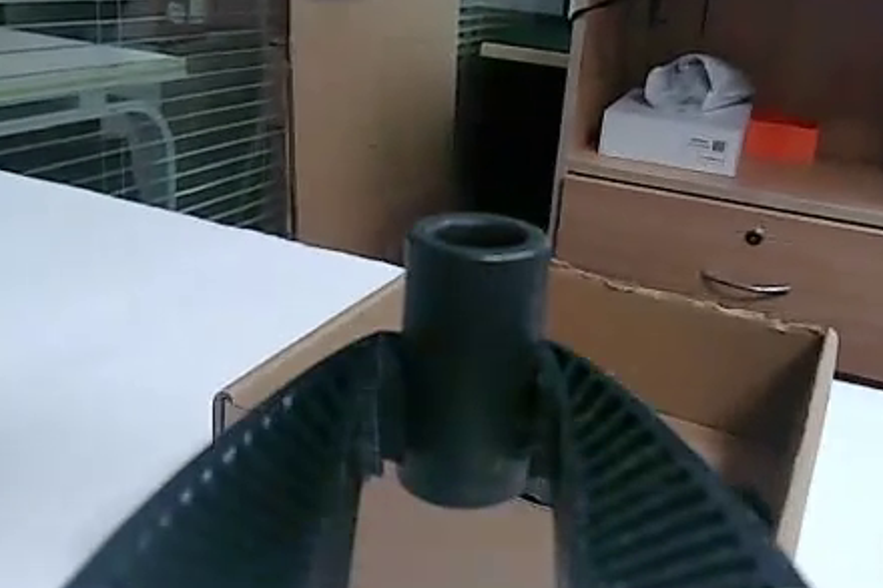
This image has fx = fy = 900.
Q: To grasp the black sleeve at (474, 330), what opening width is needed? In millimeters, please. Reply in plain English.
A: The black sleeve at (474, 330) is roughly 18 mm across.
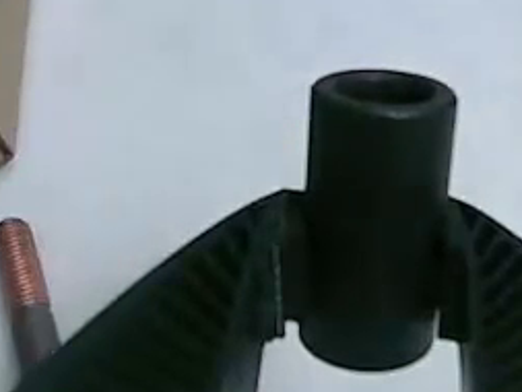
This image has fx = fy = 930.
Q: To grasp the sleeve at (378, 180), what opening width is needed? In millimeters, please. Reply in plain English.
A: The sleeve at (378, 180) is roughly 24 mm across.
